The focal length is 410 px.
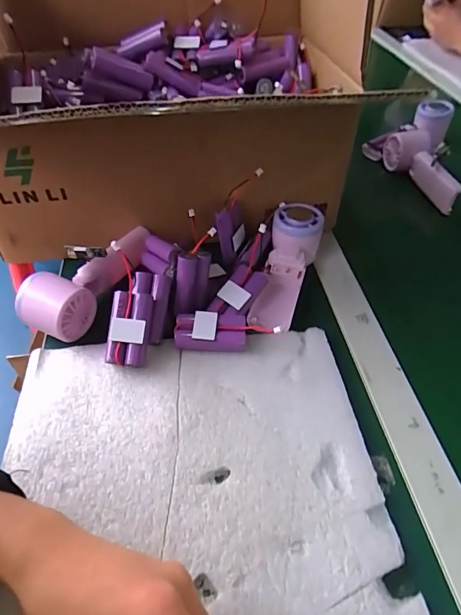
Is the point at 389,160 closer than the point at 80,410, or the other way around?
the point at 80,410

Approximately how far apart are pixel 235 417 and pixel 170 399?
0.057 metres

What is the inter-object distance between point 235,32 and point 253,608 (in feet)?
1.935

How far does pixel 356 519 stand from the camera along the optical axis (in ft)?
0.919

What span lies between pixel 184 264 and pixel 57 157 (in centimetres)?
16.1

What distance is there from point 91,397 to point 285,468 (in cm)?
17.2

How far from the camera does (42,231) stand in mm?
456

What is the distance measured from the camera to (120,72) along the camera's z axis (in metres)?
0.454

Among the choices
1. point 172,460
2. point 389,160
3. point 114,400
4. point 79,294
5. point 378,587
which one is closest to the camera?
point 378,587

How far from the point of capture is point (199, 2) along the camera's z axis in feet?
2.209

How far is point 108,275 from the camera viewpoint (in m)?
0.421

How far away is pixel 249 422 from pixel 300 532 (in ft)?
0.297

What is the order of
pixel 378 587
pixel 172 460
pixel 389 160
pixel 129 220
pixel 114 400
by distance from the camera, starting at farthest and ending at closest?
1. pixel 389 160
2. pixel 129 220
3. pixel 114 400
4. pixel 172 460
5. pixel 378 587

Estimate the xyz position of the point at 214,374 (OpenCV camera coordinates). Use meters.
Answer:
(-0.015, 0.061, 0.364)

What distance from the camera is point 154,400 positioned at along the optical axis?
34.2 cm

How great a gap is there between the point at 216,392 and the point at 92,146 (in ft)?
0.832

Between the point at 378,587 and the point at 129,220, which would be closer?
the point at 378,587

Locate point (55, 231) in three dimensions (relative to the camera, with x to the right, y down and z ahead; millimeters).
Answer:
(-197, -85, 457)

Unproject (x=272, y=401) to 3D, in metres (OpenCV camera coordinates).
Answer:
(0.036, 0.080, 0.345)

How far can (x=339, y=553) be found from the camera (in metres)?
0.264

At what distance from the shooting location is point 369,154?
69.7 centimetres

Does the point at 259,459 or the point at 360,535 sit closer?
the point at 360,535

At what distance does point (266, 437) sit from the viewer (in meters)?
0.325
